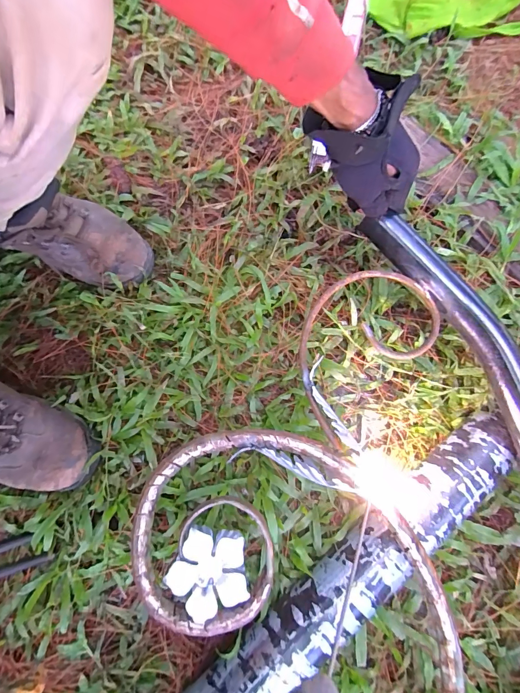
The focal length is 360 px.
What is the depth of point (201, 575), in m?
0.348
